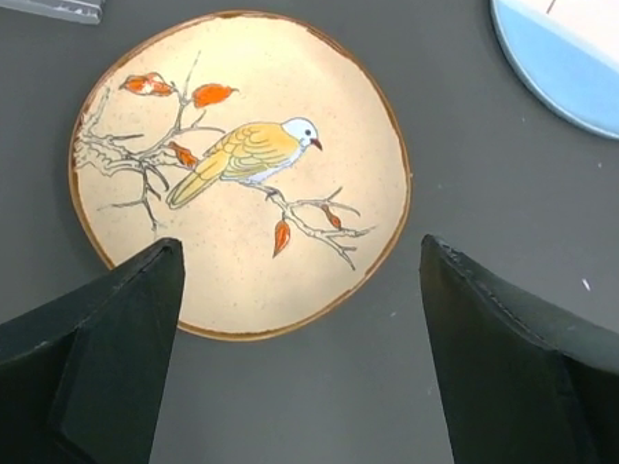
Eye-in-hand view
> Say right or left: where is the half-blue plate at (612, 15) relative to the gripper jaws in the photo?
Right
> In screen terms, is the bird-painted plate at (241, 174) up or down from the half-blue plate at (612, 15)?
Down
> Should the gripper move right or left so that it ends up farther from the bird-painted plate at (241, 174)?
Right
